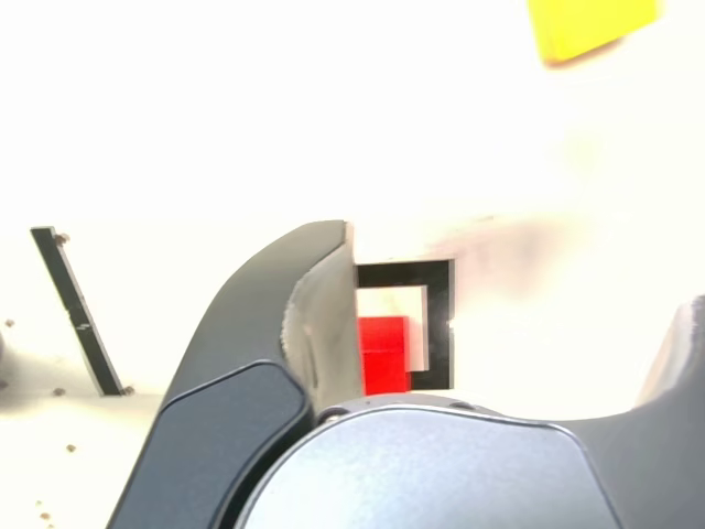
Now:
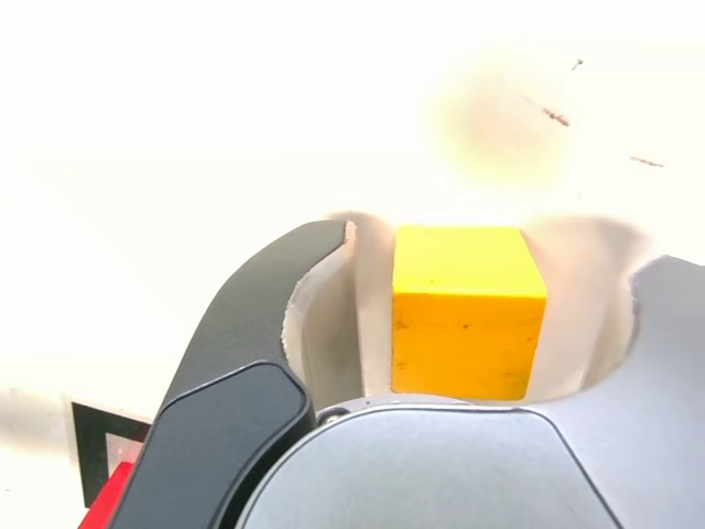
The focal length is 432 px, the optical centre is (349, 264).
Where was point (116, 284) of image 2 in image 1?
[328, 130]
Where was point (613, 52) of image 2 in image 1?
out of view
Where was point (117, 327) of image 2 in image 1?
[332, 172]
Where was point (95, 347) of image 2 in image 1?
[318, 200]
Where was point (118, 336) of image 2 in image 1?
[334, 181]
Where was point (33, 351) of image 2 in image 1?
[272, 226]
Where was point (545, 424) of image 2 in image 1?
on the gripper
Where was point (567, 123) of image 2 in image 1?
out of view
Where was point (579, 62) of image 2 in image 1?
out of view
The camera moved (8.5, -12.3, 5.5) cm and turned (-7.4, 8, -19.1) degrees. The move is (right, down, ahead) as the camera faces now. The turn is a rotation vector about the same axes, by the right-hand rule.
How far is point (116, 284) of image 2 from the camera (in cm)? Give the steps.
Same point in image 1: (328, 130)
Lens distortion: small
Corrected for the turn = (328, 130) rotated by (7.4, -8, 19.1) degrees = (323, 55)
Disparity in y = 55 − 284 = -229 px
Pixels from centre = 55 − 264 = -209 px
Depth = (focal length × move down − pixels from centre × move ahead) ÷ disparity = (432 × (-12.3) − (-209) × 5.5) ÷ (-229) = (-5313.6 − (-1149.5)) ÷ (-229) = -4164.1 ÷ (-229) = 18.2 cm
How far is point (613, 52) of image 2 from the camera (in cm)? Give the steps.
Same point in image 1: out of view, so can't triangulate
Depth by eye ≈ 11.4 cm
